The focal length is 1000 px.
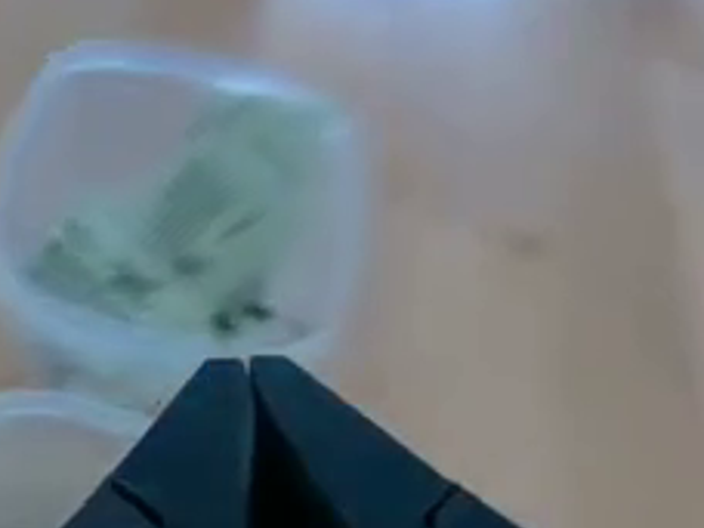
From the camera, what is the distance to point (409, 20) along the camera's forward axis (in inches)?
14.49

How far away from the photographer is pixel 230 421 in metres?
0.089

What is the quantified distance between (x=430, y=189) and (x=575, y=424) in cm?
8.2

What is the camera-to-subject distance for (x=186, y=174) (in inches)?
9.53

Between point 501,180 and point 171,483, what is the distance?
0.890 ft

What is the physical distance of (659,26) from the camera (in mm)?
405

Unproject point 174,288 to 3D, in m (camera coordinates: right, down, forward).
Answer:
(-0.043, 0.006, 0.240)

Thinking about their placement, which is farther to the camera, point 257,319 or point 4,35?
point 4,35

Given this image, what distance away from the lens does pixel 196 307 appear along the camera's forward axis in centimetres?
23.9

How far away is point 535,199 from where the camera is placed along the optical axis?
0.336m

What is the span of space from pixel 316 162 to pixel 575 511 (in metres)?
0.112

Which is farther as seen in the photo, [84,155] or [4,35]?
[4,35]

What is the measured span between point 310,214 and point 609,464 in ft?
0.353

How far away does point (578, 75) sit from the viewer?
37.6 centimetres

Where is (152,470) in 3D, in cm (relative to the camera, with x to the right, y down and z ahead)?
(-1.5, 1.6, 7.6)

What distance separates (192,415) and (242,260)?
0.506ft

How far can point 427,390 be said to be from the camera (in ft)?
0.922

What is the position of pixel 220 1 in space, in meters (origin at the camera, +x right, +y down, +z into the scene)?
(-0.046, -0.092, 0.346)

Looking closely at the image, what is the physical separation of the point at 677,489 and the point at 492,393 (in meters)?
0.052

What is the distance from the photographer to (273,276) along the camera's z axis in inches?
9.64
